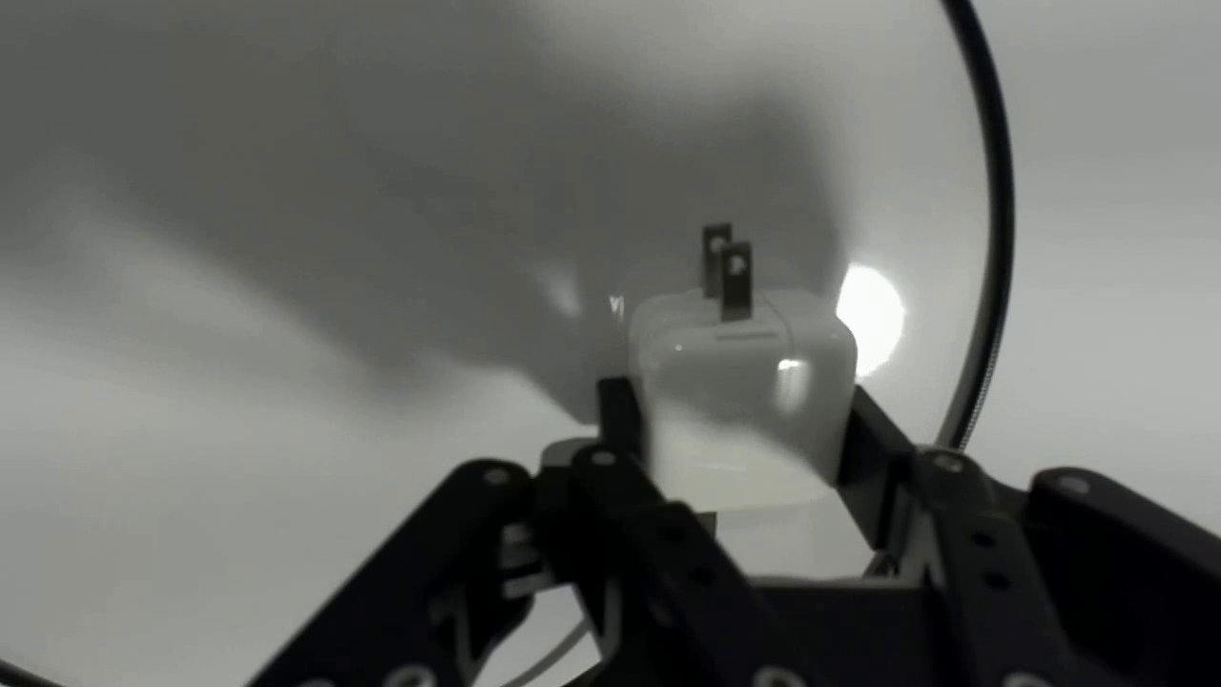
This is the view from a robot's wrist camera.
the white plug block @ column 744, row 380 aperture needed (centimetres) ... 4.6
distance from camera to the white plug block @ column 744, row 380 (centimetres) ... 15.0
